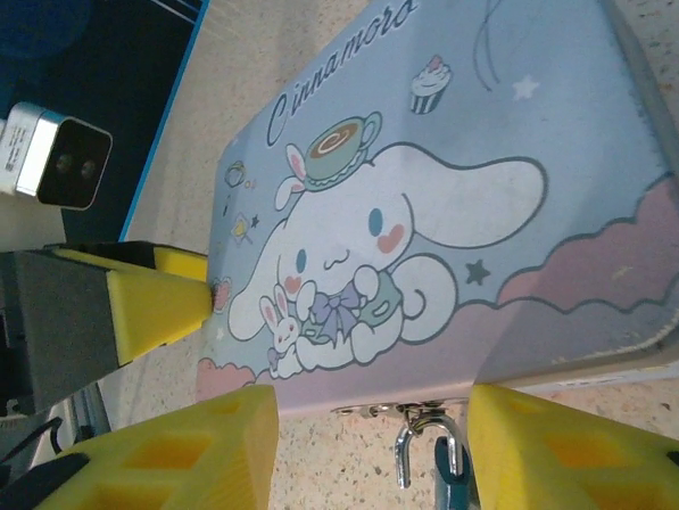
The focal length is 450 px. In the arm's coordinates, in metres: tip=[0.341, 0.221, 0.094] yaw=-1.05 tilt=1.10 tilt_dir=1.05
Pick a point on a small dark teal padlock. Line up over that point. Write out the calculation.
Small dark teal padlock: at (450, 487)
Going straight down, the gripper lands at: (406, 408)
Error right in the image ≈ -0.027 m (measured parallel to the ground, though from here the point appears right of the landing spot)
Error up in the image ≈ -0.021 m
Image right, in the arm's axes = (cos(yaw), sin(yaw)) = (cos(-1.05), sin(-1.05)) = (0.498, -0.867)
Image up, in the arm's axes = (-sin(yaw), cos(yaw)) = (0.867, 0.498)
Move = error right × image right + error up × image up = -0.027 × (0.498, -0.867) + (-0.021) × (0.867, 0.498) = (-0.032, 0.013) m
Target = tip + move = (0.341, 0.221) + (-0.032, 0.013) = (0.309, 0.234) m
Distance to move = √((-0.032)² + 0.013²) = 0.035 m
Already lined up (within 0.02 m)? 0.035 ≥ 0.02, so no
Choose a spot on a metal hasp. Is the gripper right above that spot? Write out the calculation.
Metal hasp: at (438, 419)
Going straight down, the gripper lands at: (406, 408)
Error right in the image ≈ -0.021 m (measured parallel to the ground, though from here the point appears right of the landing spot)
Error up in the image ≈ -0.001 m
Image right, in the arm's axes = (cos(yaw), sin(yaw)) = (cos(-1.05), sin(-1.05)) = (0.498, -0.867)
Image up, in the arm's axes = (-sin(yaw), cos(yaw)) = (0.867, 0.498)
Move = error right × image right + error up × image up = -0.021 × (0.498, -0.867) + (-0.001) × (0.867, 0.498) = (-0.011, 0.018) m
Target = tip + move = (0.341, 0.221) + (-0.011, 0.018) = (0.330, 0.239) m
Distance to move = √((-0.011)² + 0.018²) = 0.021 m
Lined up (within 0.02 m)? 0.021 ≥ 0.02, so no
